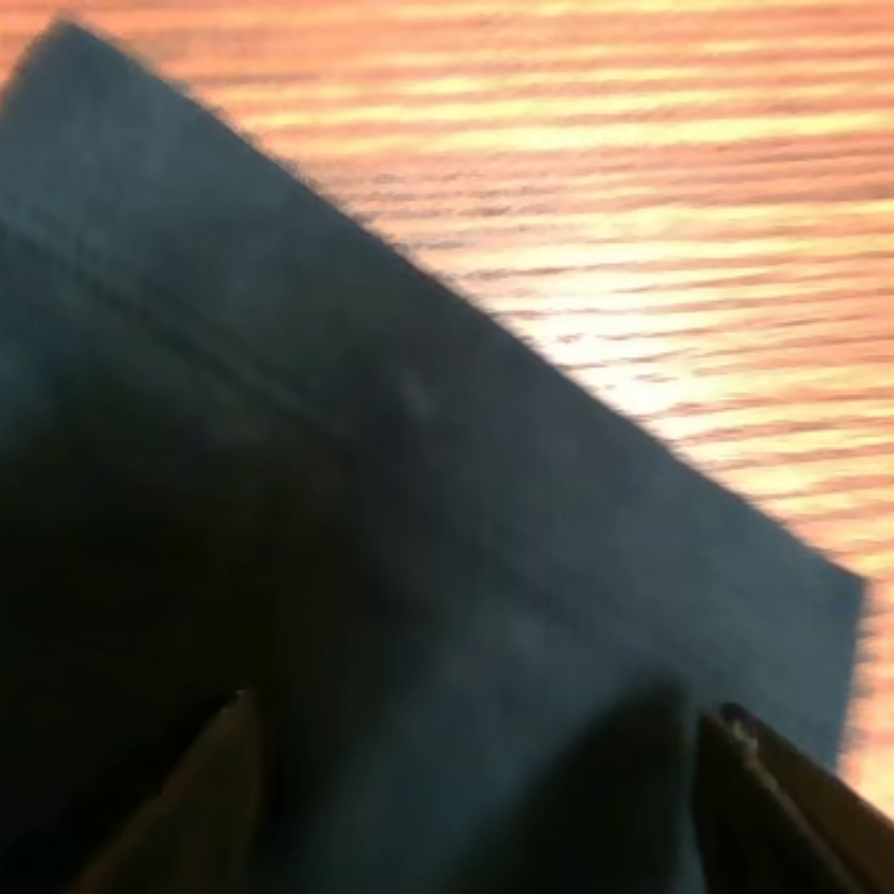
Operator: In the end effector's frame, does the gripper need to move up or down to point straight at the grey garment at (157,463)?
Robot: up
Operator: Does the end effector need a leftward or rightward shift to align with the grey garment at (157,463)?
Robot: left
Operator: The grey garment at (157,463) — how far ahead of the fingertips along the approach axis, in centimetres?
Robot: 1.8 centimetres
